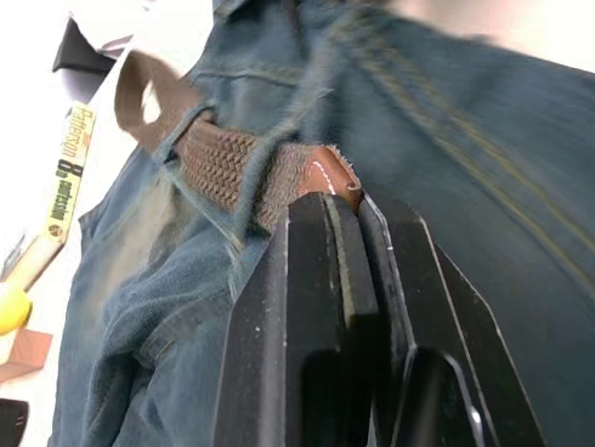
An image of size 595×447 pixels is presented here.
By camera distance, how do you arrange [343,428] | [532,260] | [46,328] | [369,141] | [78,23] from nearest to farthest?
[343,428], [532,260], [369,141], [46,328], [78,23]

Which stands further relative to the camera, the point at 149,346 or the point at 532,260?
the point at 149,346

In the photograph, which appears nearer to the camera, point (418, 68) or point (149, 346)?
point (418, 68)

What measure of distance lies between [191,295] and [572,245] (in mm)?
153

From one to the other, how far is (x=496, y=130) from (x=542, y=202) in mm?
27

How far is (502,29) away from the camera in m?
0.15

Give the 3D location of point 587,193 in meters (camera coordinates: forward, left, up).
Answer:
(0.108, -0.067, 0.007)

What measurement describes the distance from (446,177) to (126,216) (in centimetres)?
27.5

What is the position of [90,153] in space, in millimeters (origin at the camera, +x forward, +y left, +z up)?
(644, 277, 94)

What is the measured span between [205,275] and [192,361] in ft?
0.12

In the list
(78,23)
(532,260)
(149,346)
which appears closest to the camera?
(532,260)

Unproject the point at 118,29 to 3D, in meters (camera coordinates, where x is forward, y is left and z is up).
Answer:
(0.841, 0.318, 0.344)

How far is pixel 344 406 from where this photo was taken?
62 mm

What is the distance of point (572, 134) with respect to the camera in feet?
0.38

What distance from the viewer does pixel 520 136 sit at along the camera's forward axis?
4.97 inches

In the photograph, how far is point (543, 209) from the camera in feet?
0.38

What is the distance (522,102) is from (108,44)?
34.95 inches

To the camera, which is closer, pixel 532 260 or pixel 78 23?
pixel 532 260

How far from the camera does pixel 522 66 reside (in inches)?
5.30

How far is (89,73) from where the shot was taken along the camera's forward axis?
0.86m

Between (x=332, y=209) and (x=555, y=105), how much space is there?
79 millimetres

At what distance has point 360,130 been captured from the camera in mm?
168

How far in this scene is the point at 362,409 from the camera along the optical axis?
66mm
